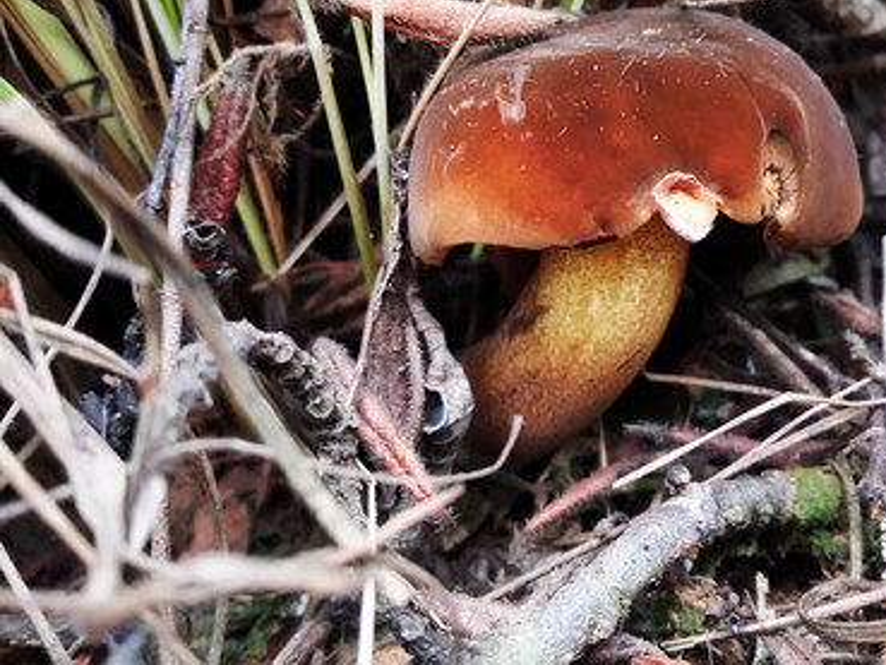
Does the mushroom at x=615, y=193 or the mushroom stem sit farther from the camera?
Comparing how far the mushroom at x=615, y=193 and the mushroom stem are from the camera, the farther is the mushroom stem.
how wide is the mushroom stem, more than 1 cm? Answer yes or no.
Yes
